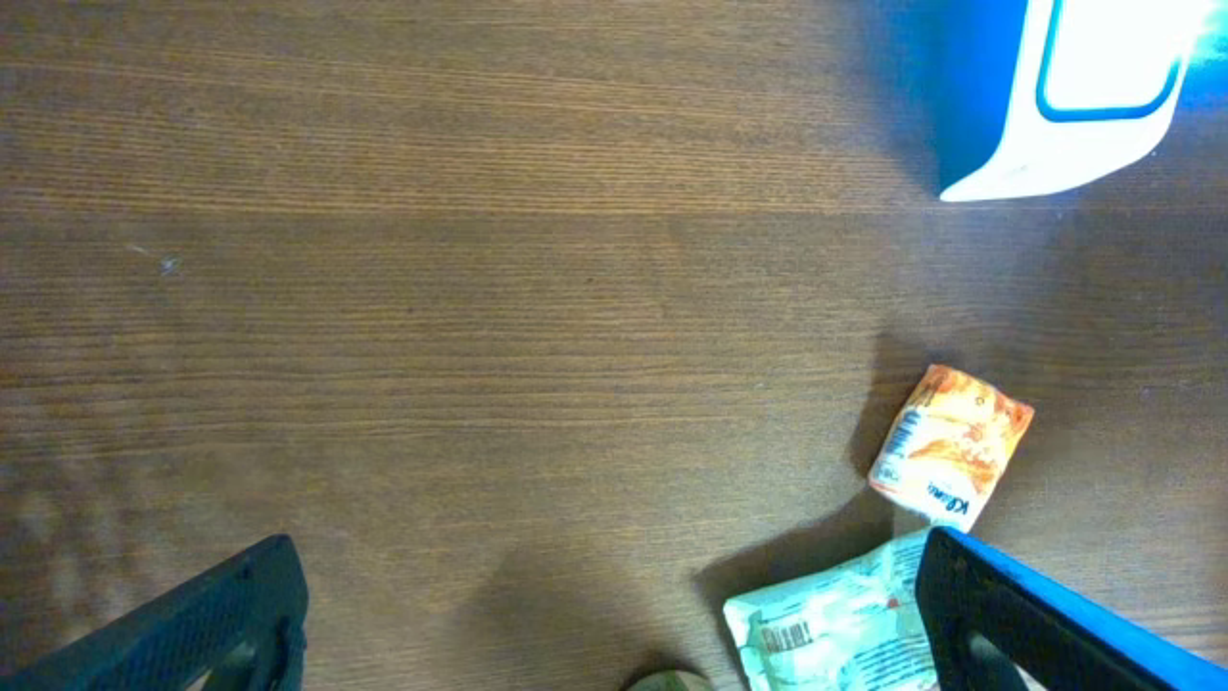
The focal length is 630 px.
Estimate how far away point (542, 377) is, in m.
0.305
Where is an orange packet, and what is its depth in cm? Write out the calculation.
Position in the image: (962, 425)
Endpoints: (915, 508), (983, 382)
Apparent span = sqrt((983 - 915)^2 + (508 - 382)^2) = 143 px
True span ≈ 7.4 cm
Distance = focal length * true span / apparent span = 630 * 7.4 / 143 = 32.6 cm
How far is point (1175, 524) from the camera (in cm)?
37.4
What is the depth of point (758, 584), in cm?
32.7
